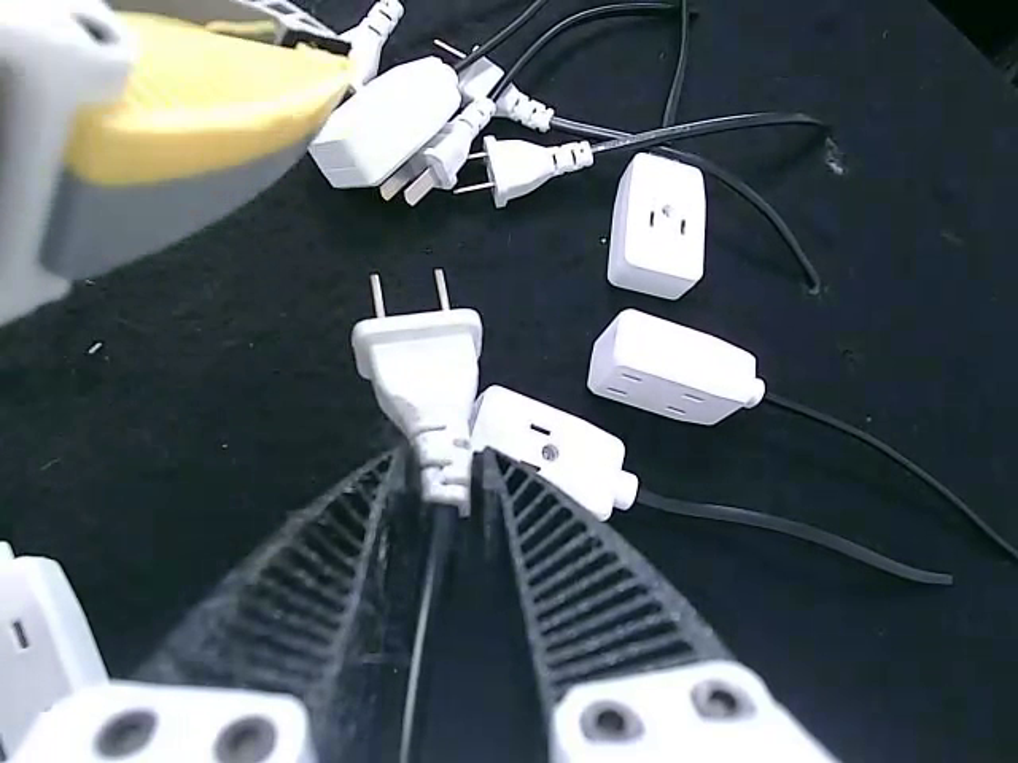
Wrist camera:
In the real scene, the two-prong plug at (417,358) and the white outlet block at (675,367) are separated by 11.7 centimeters, point to point.
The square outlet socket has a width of 3.2 centimeters.
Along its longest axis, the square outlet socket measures 5.1 centimeters.
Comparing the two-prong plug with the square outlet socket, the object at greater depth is the square outlet socket.
